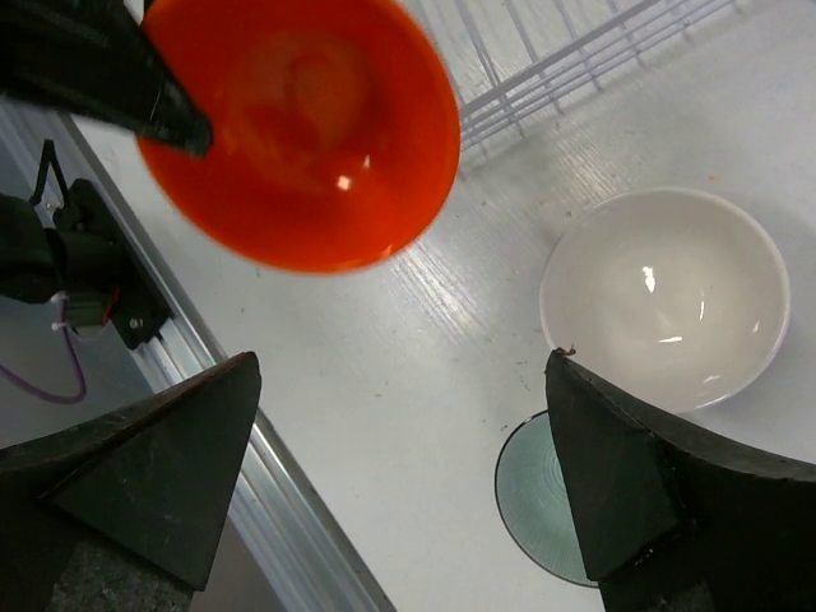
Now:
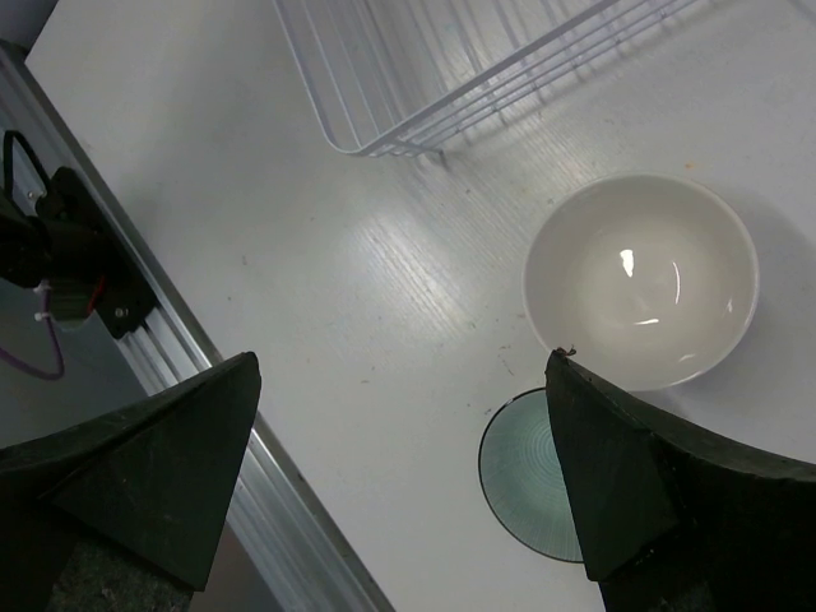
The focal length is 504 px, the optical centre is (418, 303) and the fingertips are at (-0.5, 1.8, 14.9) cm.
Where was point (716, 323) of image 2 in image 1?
[743, 342]
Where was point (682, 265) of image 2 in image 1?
[706, 281]
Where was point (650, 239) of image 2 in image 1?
[673, 254]
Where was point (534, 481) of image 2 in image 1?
[552, 501]
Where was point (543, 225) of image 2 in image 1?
[562, 238]
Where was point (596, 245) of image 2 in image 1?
[616, 260]
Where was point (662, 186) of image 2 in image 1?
[687, 202]
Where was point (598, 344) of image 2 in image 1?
[619, 362]
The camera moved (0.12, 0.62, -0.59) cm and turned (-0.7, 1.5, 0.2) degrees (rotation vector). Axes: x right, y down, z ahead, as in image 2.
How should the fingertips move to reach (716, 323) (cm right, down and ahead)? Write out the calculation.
In image 1: (743, 342)
Lens distortion: small, but the shift is too small to rely on once the turn is undone
Depth by eye: about 27.4 cm
Right of the camera: about 16.4 cm
Down from the camera: about 1.1 cm
From the fingertips = (right, down, depth) - fingertips = (16.4, 1.1, 27.4) - (-0.5, 1.8, 14.9) = (16.9, -0.7, 12.5) cm
Is that point where the fingertips would close? no
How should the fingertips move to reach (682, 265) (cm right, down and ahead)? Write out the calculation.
In image 1: (706, 281)
Lens distortion: small
With the camera's turn undone = (706, 281) rotated by (0.7, -1.5, -0.2) degrees = (689, 274)
Parallax in y = 274 - 265 = 9 px, too small to triangulate
Depth by eye: about 31.6 cm
Right of the camera = (x - centre x) * depth / focal length = (682 - 418) * 31.6 / 504 = 16.6 cm
Down from the camera = (y - centre y) * depth / focal length = (265 - 303) * 31.6 / 504 = -2.4 cm
From the fingertips = (right, down, depth) - fingertips = (16.6, -2.4, 31.6) - (-0.5, 1.8, 14.9) = (17.1, -4.2, 16.7) cm
Is that point where the fingertips would close? no
